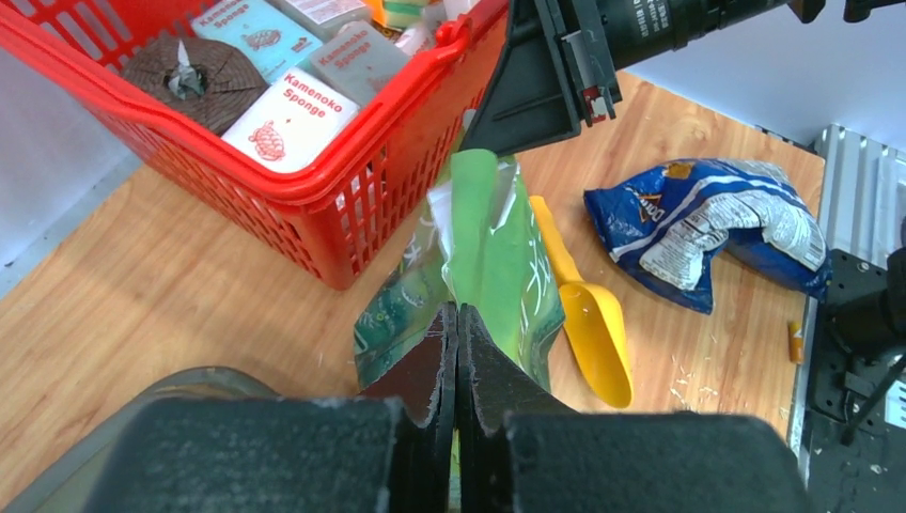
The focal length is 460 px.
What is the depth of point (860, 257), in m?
0.537
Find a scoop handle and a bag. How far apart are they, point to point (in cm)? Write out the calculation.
Scoop handle: pixel (567, 275), depth ≈ 44.4 cm
Bag: pixel (703, 205), depth ≈ 42.2 cm
Gap across the image ≈ 13.7 cm
Depth gap = 44.4 − 42.2 = 2.2 cm
Distance = √(gap across the image² + depth gap²) = √(13.7² + 2.2²) = 13.9 cm
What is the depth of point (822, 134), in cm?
63.7
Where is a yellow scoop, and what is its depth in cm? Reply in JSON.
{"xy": [595, 331], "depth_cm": 42.3}
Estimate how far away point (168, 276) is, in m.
0.436
